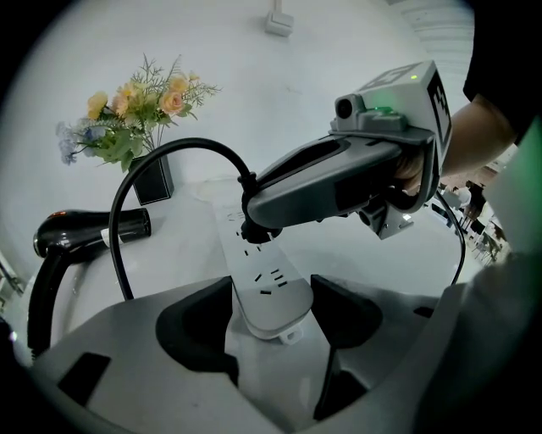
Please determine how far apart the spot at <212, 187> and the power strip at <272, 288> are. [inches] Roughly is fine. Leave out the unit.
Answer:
14
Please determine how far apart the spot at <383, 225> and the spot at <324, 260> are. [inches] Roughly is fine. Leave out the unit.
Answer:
4
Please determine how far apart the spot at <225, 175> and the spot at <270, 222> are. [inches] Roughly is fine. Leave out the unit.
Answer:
17
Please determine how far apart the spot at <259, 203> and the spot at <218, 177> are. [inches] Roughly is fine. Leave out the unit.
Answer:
17
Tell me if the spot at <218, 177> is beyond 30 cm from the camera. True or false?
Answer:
true
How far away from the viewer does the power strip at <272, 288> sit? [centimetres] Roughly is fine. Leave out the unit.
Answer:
8
